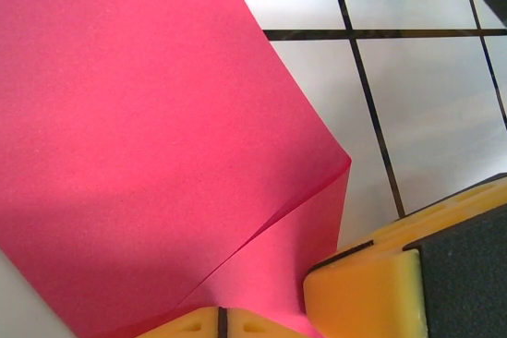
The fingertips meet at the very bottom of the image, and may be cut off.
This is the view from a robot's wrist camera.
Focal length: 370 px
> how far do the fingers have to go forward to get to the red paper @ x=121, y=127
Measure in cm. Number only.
2.2
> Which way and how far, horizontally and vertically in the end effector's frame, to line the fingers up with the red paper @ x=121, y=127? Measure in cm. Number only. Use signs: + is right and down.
[-2.6, -4.6]
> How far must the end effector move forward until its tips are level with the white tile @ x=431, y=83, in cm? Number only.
9.8
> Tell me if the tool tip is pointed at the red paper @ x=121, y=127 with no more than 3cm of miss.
no
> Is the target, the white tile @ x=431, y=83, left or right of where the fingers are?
right
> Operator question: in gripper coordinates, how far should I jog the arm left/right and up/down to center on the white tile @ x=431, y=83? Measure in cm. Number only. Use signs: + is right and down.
[9.3, -4.5]
